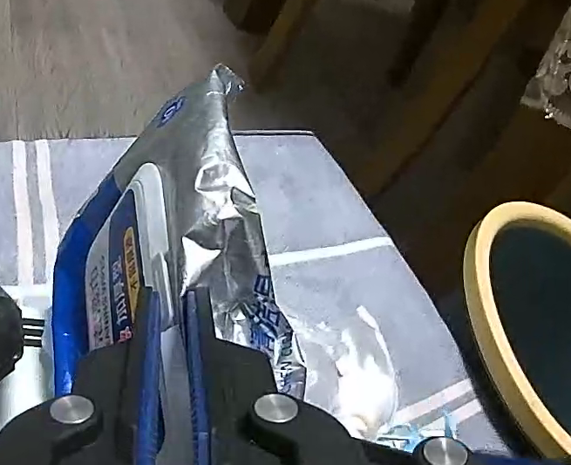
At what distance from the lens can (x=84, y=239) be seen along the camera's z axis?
0.15m

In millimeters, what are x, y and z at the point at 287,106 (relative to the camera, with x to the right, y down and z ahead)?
(6, -216, 914)

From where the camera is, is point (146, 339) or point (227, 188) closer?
point (146, 339)

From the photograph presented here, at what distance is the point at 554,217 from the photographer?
0.46 meters

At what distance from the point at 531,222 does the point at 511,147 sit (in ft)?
0.51

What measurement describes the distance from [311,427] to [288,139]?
35.5 centimetres

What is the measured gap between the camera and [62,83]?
0.71 meters

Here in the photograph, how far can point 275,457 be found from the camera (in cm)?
7.6

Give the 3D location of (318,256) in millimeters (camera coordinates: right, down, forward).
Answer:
(22, 16, 347)

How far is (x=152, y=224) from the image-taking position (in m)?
0.13

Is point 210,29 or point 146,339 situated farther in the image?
point 210,29

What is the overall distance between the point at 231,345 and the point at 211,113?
73 millimetres

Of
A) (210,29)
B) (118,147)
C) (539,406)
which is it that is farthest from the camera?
(210,29)

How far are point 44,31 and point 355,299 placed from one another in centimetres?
73.1

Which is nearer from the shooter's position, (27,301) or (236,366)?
(236,366)

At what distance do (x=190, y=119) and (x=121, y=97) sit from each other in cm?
66.1

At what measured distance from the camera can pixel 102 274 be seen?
0.14 metres

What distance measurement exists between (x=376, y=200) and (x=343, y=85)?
0.40 metres

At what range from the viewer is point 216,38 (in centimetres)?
97.7

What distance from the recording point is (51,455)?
0.214ft

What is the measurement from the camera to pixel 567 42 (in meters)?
0.48

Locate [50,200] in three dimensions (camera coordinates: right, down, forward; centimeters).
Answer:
(-13.4, -1.7, 28.7)

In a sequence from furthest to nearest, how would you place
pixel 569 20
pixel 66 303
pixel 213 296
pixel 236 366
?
pixel 569 20 > pixel 66 303 > pixel 213 296 > pixel 236 366
